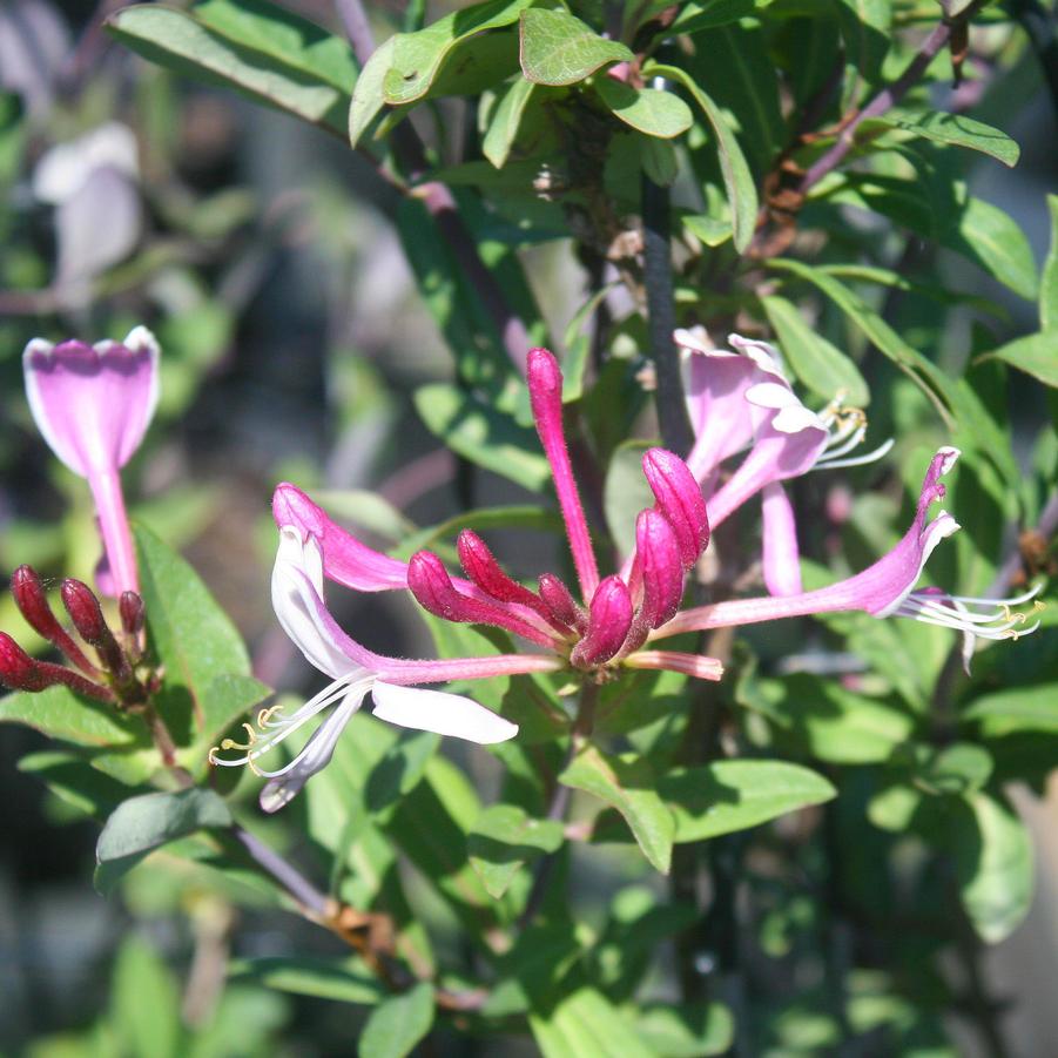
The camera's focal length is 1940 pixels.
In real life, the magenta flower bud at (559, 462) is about 3.7cm long.
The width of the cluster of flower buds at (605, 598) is 4.5cm.
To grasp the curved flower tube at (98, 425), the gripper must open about 1.8cm.
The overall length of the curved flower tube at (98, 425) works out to 4.1cm.
